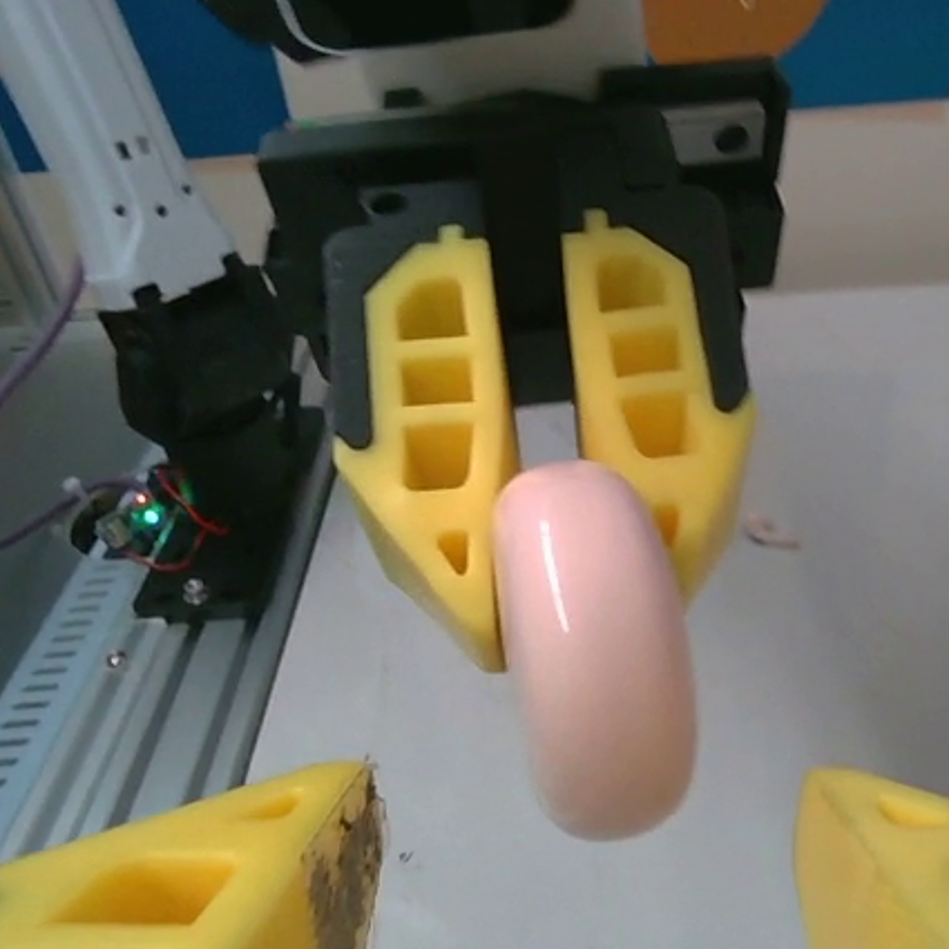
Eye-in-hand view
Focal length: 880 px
State the distance between the gripper fingertips and the pale pink rounded charging case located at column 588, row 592. Answer in cm.
Answer: 2.3 centimetres
